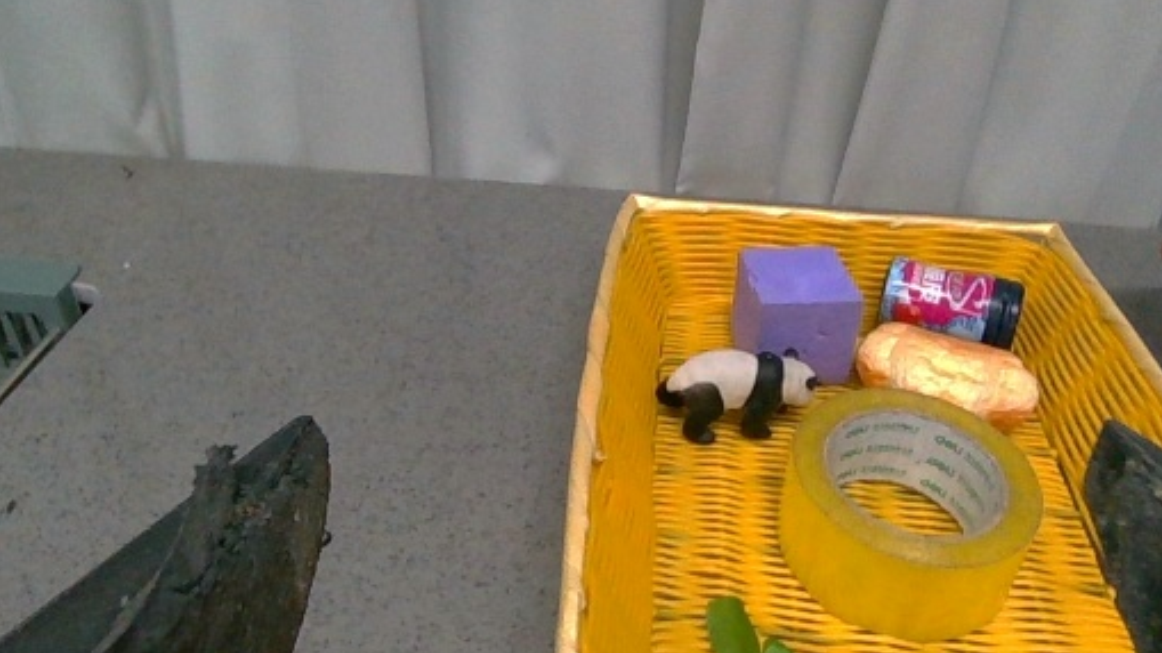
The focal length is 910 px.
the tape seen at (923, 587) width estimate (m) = 0.101
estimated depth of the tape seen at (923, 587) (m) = 0.371
